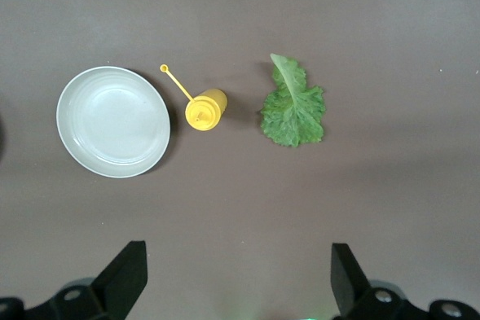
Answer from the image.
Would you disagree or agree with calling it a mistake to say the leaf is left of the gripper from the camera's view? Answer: agree
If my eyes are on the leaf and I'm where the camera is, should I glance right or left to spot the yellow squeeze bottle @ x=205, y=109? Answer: left
